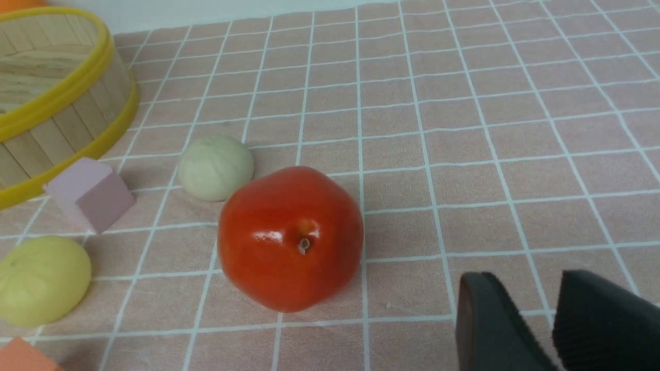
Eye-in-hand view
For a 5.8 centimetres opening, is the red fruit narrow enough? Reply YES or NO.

NO

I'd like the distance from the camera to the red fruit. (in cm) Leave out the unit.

22.7

